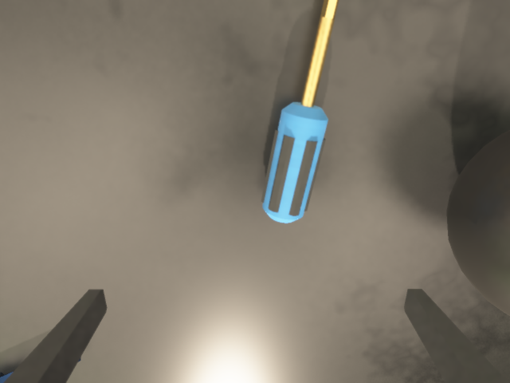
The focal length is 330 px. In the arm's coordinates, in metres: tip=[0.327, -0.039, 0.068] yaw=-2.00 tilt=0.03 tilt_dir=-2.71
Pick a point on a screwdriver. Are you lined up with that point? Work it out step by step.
Screwdriver: pixel (300, 138)
Spot straight below the gripper: (253, 228)
Gap right in the image ≈ 0.016 m
Gap up in the image ≈ 0.042 m
Image right, in the arm's axes = (cos(yaw), sin(yaw)) = (cos(-2.00), sin(-2.00)) = (-0.416, -0.909)
Image up, in the arm's axes = (-sin(yaw), cos(yaw)) = (0.909, -0.416)
Move = gap right * image right + gap up * image up = 0.016 * (-0.416, -0.909) + 0.042 * (0.909, -0.416) = (0.032, -0.032) m
Target = tip + move = (0.327, -0.039) + (0.032, -0.032) = (0.359, -0.071) m
Length of the move = sqrt(0.032^2 + (-0.032)^2) = 0.045 m
Lined up (within 0.02 m)? 0.045 >= 0.02, so no
